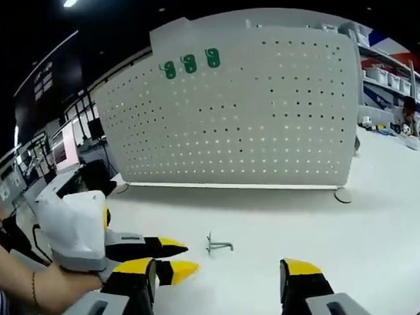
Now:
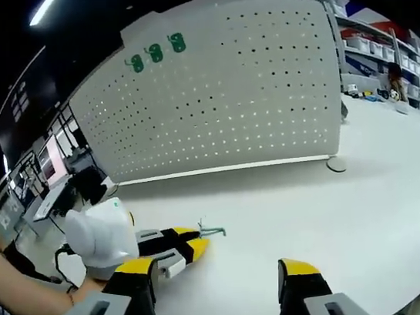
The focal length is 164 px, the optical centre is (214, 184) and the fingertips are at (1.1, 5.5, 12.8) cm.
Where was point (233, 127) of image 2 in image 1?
[252, 148]
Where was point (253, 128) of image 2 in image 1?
[270, 152]
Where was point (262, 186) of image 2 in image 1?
[271, 208]
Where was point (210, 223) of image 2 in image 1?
[218, 237]
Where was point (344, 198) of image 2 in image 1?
[347, 228]
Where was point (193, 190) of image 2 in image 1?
[203, 202]
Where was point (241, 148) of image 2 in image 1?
[256, 169]
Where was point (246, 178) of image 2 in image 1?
[256, 198]
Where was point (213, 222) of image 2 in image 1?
[222, 236]
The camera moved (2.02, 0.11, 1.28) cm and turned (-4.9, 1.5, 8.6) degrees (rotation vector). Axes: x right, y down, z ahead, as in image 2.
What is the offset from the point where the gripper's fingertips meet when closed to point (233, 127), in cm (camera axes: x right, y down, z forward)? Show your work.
In image 1: (252, 148)
Lens distortion: small
With the camera's turn undone = (252, 148) rotated by (4.9, -1.5, -8.6) degrees = (241, 128)
Parallax in x = 241 − 233 = 8 px, too small to triangulate
Depth by eye ≈ 32.6 cm
Right of the camera ≈ 3.8 cm
Down from the camera ≈ -12.0 cm
Offset = (right, down, depth) − fingertips = (3.8, -12.0, 32.6) − (1.1, 5.5, 12.8) = (2.7, -17.5, 19.8) cm
If I closed now, would that point be between the fingertips? no
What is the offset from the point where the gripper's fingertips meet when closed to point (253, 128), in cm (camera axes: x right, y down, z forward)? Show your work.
In image 1: (270, 152)
Lens distortion: small
With the camera's turn undone = (270, 152) rotated by (4.9, -1.5, -8.6) degrees = (260, 130)
Parallax in x = 260 − 253 = 7 px, too small to triangulate
Depth by eye ≈ 31.9 cm
Right of the camera ≈ 8.0 cm
Down from the camera ≈ -11.8 cm
Offset = (right, down, depth) − fingertips = (8.0, -11.8, 31.9) − (1.1, 5.5, 12.8) = (6.9, -17.3, 19.1) cm
If I closed now, would that point be between the fingertips? no
